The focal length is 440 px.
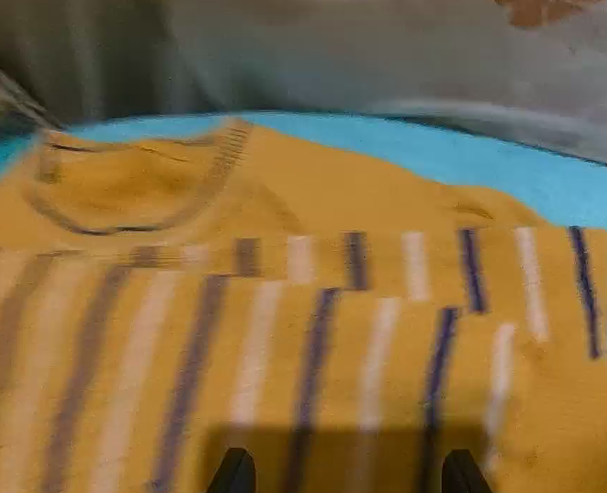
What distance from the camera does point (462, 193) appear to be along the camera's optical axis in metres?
0.172

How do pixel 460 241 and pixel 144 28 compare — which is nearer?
pixel 460 241

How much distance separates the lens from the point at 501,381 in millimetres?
119

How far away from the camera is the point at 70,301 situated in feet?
0.494

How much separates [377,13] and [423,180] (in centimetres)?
8.1

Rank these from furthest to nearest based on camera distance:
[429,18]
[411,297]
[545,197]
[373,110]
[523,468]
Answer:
[373,110]
[545,197]
[429,18]
[411,297]
[523,468]

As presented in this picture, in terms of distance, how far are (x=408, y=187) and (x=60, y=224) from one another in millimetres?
159

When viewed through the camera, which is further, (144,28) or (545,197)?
(144,28)

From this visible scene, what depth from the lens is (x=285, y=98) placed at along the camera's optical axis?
0.245 meters

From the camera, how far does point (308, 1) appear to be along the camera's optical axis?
0.587 feet

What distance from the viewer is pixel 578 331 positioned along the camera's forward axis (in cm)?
12.5

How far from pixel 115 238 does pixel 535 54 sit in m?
0.205

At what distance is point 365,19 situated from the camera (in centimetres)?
18.0

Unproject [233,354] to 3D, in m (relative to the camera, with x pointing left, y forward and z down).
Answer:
(0.023, 0.136, 0.034)

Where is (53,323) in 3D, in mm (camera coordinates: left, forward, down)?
(97, 146, 24)

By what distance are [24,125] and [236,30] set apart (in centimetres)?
20.3

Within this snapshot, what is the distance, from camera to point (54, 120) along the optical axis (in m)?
0.315

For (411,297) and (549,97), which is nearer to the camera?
(411,297)

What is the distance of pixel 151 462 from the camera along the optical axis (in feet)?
0.383

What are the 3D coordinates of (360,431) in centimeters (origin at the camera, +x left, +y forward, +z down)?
(-1.6, 11.8, 5.4)

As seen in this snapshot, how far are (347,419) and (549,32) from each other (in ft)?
0.596

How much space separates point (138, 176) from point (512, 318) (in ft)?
0.575

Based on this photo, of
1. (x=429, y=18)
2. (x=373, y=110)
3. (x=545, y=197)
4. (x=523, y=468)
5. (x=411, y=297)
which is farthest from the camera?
(x=373, y=110)
